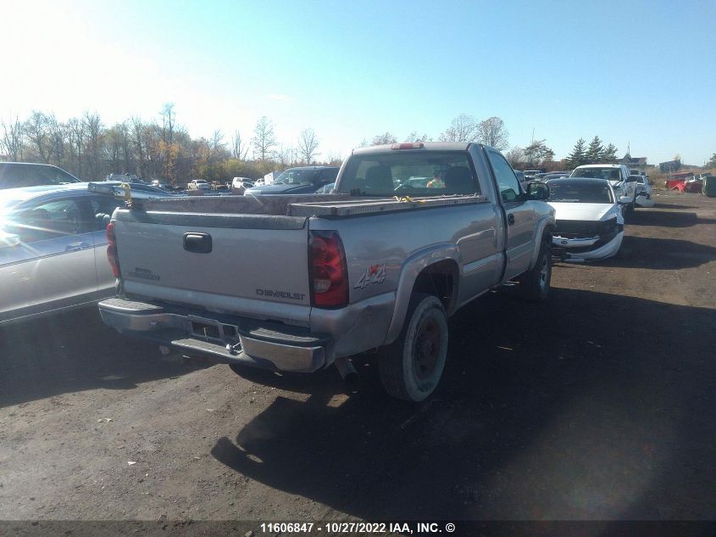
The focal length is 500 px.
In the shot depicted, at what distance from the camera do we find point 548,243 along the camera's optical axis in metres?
7.21

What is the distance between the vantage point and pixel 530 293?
694 centimetres

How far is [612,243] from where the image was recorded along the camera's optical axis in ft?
32.9

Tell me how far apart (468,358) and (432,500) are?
2.31 meters

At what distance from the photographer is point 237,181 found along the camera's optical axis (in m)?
40.5

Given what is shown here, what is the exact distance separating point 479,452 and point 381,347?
0.98 metres

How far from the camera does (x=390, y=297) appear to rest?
3.42m

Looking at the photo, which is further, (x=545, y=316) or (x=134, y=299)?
(x=545, y=316)

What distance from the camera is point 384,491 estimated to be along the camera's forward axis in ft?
9.80

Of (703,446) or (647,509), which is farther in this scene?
(703,446)

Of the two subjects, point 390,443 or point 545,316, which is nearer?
point 390,443

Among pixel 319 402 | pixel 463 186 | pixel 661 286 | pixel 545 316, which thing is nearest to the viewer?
pixel 319 402

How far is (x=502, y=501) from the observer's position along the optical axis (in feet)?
9.39

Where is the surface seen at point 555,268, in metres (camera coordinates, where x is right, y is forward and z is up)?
(3.86, 9.80, 0.00)

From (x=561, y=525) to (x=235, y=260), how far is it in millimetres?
2434

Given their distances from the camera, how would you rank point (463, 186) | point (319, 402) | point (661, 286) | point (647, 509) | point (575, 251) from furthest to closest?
point (575, 251)
point (661, 286)
point (463, 186)
point (319, 402)
point (647, 509)

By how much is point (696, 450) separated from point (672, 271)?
7.11 metres

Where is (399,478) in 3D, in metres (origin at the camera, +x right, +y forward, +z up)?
(0.26, 3.10, -1.30)

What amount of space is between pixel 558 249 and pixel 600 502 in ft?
20.6

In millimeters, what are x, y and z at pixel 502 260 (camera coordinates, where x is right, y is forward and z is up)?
(1557, 5387, 91)

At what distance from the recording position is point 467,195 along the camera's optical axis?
17.0ft

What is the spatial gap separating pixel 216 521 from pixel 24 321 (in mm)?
3798

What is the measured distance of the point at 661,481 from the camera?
9.96 ft
